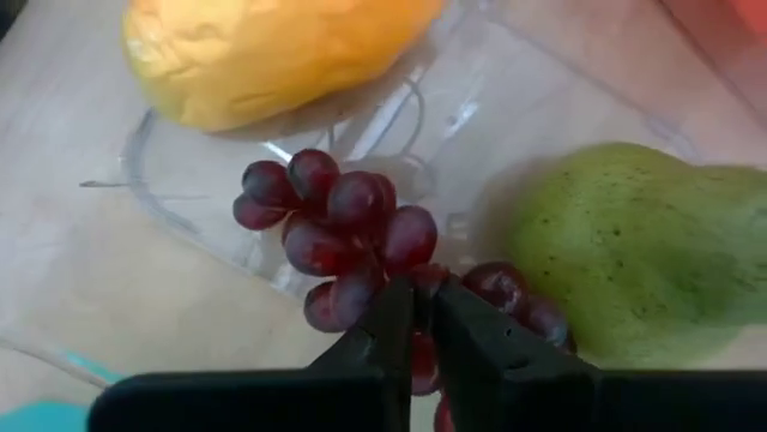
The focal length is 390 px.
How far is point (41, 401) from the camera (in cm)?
17.0
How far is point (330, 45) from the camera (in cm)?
11.3
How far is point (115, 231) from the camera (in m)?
0.17
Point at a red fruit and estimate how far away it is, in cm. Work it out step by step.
Position in the image: (257, 217)
Opposite edges: (233, 206), (276, 223)
Size in pixels = sqrt((276 - 233)**2 + (223 - 206)**2) = 46 px
Physical size ~ 1.7 cm
Distance from the camera = focal length * physical size / size in pixels = 390 * 1.7 / 46 = 14.4 cm
